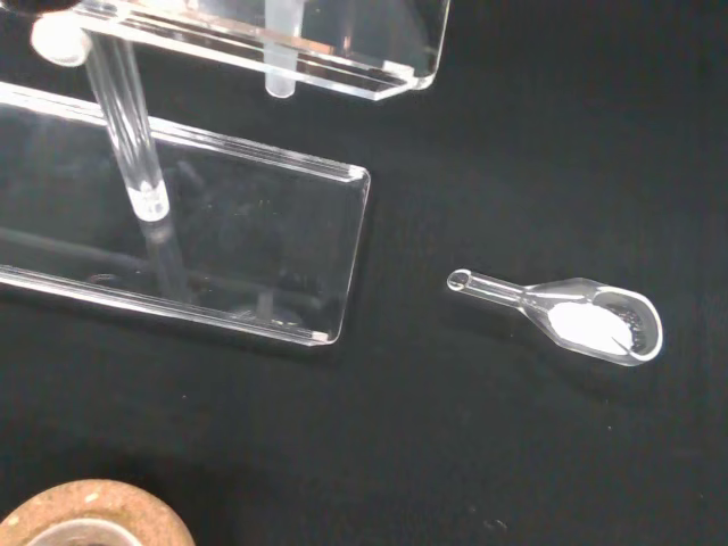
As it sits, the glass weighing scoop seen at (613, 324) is 19 millimetres tall.
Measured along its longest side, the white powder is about 43 millimetres.
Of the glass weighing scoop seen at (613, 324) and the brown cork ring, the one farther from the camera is the glass weighing scoop.
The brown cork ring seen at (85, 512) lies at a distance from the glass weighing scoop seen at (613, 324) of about 248 millimetres.
